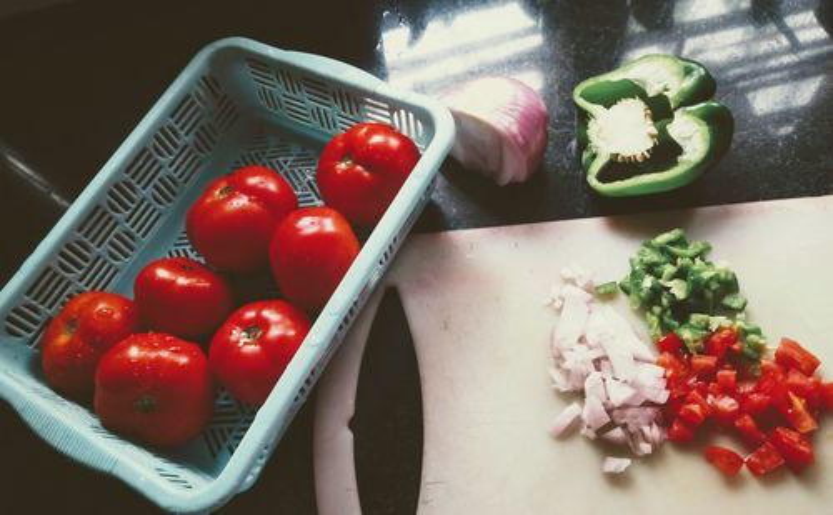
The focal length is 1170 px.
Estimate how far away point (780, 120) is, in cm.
70.9
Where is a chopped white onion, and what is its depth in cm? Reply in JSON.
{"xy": [605, 372], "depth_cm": 63.7}
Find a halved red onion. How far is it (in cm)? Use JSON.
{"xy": [498, 127], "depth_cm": 66.7}
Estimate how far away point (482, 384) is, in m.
0.648
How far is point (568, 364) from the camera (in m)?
0.637
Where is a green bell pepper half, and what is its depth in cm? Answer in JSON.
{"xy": [650, 125], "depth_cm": 66.7}
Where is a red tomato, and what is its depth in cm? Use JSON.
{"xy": [154, 389], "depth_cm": 60.3}
